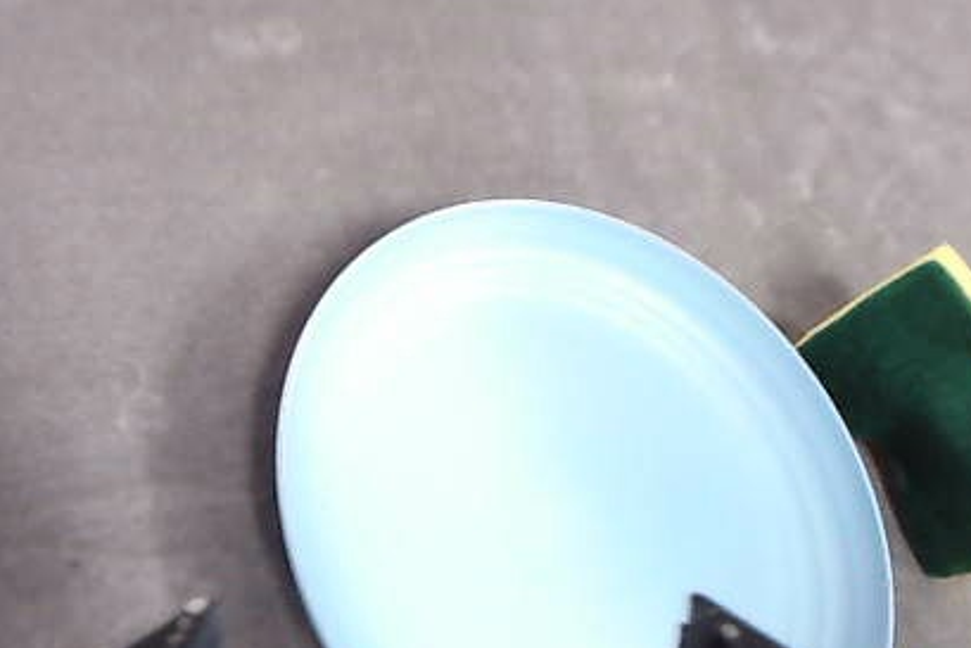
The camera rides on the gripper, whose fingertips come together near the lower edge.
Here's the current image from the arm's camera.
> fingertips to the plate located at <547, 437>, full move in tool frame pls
right: 1.2 inches, down: 2.1 inches and forward: 8.0 inches
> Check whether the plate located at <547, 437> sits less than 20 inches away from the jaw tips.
yes
